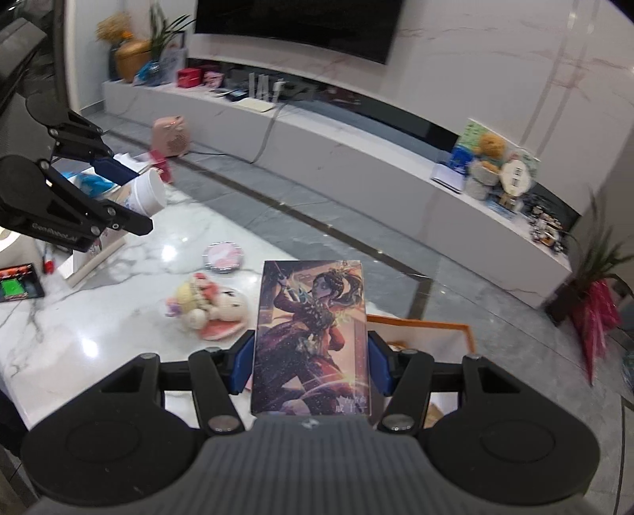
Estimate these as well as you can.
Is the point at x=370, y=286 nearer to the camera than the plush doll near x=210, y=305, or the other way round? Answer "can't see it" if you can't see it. the plush doll near x=210, y=305
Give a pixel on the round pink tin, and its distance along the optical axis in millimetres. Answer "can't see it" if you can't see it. x=224, y=256, 541 mm
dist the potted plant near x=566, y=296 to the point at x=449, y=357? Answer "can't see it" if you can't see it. Estimated: 1278 mm.
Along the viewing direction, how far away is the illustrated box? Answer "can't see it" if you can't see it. It's 131 mm away.
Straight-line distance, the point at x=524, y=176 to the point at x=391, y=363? roughly 1405 mm
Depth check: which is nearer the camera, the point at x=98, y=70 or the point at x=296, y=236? The point at x=296, y=236.
